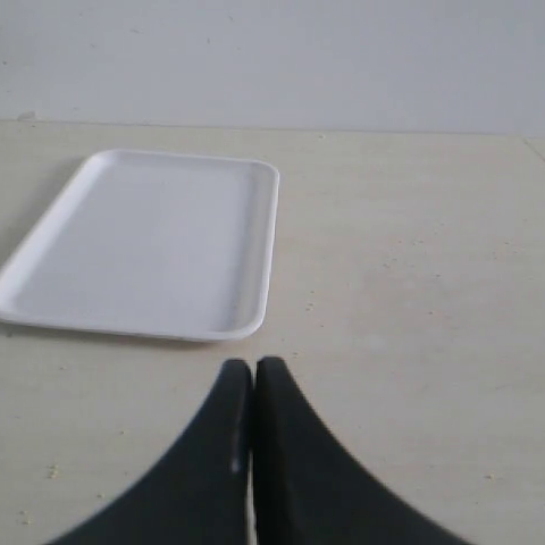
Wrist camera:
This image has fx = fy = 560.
- In this wrist-cam shot, is the tray at x=152, y=244 right of the fingers? (yes/no)
- no
- From the tips of the fingers, how far forward along the approach axis is the tray at x=152, y=244?
- The tray at x=152, y=244 is 0.338 metres ahead.
